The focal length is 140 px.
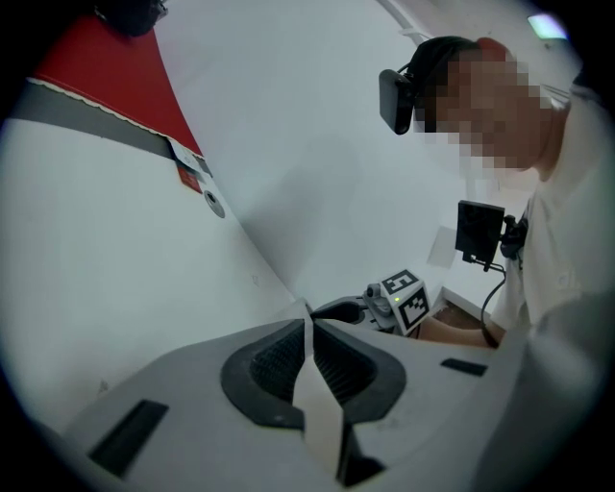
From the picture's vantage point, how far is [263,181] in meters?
0.40

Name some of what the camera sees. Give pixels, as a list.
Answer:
- thin white strip (316,405)

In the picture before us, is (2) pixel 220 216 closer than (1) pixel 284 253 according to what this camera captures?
Yes

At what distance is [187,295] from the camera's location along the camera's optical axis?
0.11 metres

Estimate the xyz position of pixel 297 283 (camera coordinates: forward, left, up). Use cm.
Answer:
(52.9, 4.5, -14.1)

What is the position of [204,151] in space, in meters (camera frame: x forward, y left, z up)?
(0.326, 0.310, 0.280)

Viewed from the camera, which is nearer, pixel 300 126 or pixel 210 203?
pixel 210 203

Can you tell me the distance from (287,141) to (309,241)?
0.33 metres

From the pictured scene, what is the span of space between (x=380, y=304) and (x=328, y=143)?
0.48 m

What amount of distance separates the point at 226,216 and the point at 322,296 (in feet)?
1.50

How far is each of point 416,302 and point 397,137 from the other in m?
0.66

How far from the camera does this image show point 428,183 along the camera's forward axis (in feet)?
1.92

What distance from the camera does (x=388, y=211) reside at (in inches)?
22.10

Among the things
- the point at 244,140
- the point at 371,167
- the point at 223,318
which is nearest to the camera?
the point at 223,318

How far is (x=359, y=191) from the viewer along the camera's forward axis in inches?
19.67

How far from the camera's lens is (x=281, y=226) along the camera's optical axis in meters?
0.46

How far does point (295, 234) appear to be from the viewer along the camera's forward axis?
47.7 centimetres

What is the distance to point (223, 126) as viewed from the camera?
0.32m
